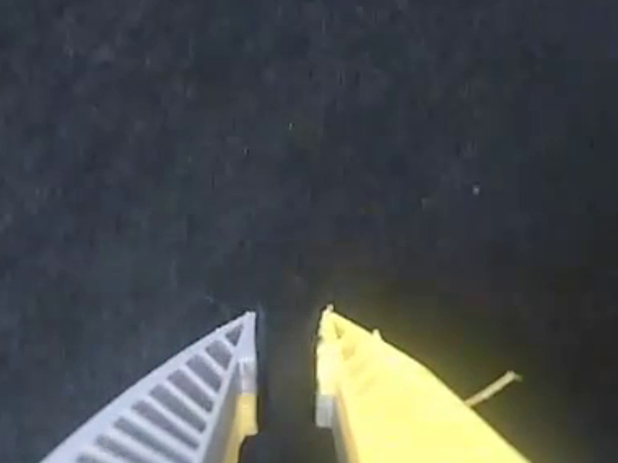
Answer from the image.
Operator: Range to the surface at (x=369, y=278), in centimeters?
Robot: Estimated at 17.5 cm.
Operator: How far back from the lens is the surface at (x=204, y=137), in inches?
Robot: 6.7 in, roughly.
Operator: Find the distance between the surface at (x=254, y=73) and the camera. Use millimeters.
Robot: Estimated at 171 mm.
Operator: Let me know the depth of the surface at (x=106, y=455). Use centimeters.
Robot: That's 9.6 cm.
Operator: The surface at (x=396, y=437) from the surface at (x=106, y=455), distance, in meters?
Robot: The distance is about 0.038 m.
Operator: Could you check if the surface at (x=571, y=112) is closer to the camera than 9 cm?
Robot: no
